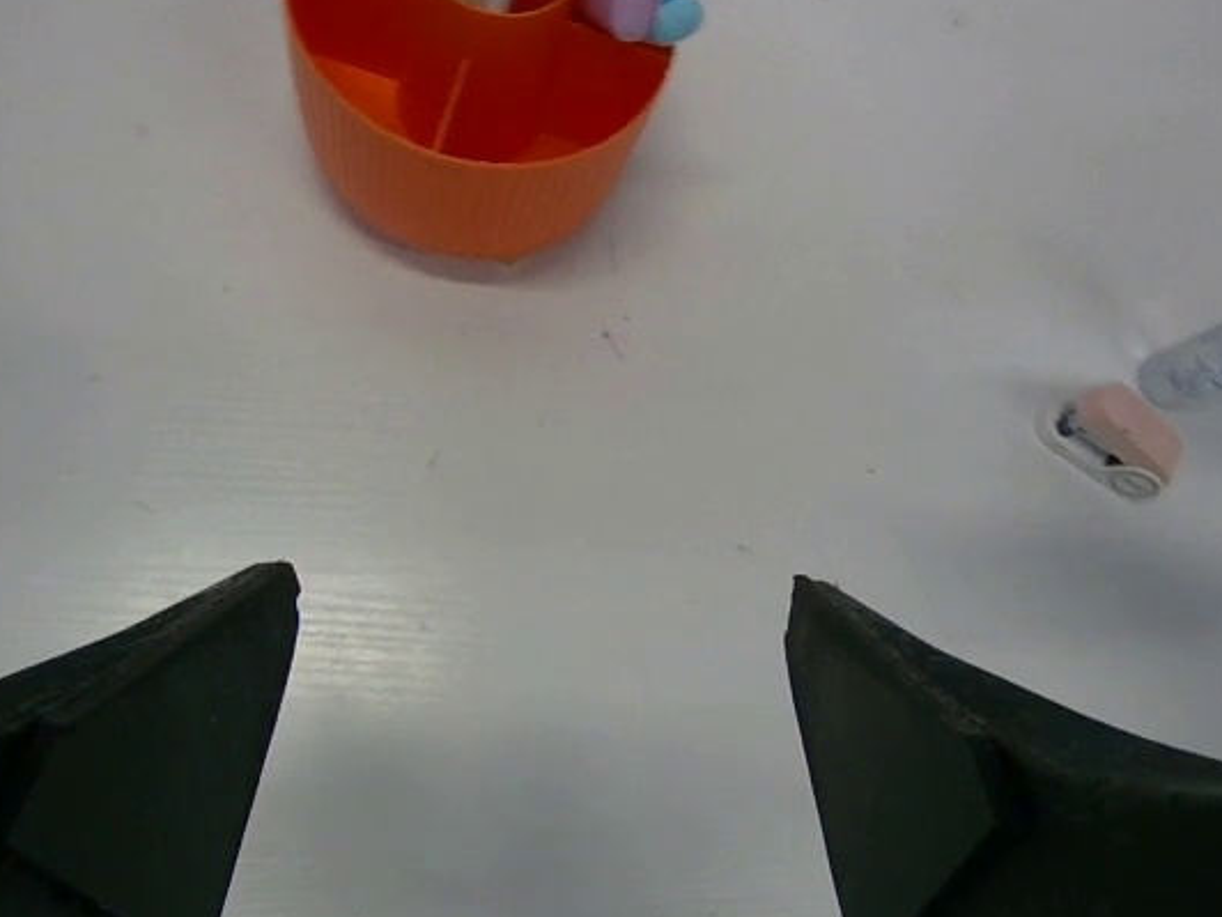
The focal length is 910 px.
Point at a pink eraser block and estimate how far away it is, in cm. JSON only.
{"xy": [1115, 412], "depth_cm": 42.0}
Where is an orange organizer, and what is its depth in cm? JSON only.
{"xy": [476, 132], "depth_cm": 36.5}
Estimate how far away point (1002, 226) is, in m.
0.480
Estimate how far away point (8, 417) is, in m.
0.353
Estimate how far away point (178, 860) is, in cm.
10.8
